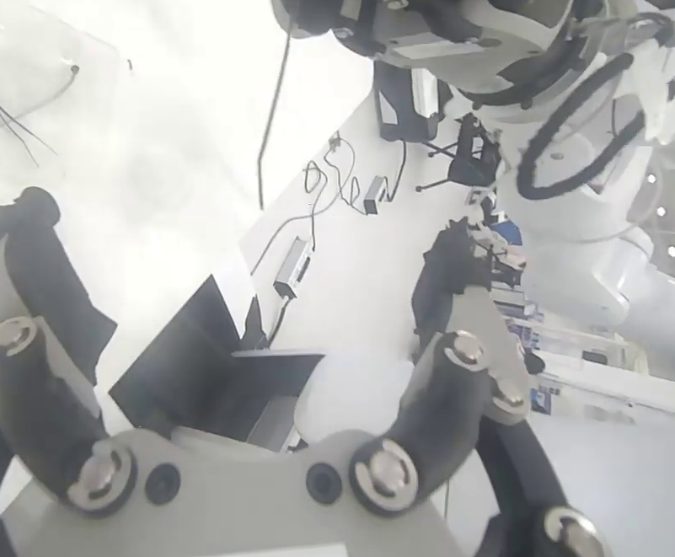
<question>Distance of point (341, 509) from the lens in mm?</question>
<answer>65 millimeters</answer>
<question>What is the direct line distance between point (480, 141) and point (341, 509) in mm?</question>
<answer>4206 millimeters</answer>
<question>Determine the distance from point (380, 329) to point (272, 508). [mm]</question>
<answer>3313 millimeters</answer>
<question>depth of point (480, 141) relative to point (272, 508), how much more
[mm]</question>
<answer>3749 millimeters</answer>
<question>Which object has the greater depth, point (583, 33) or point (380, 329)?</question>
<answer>point (380, 329)</answer>
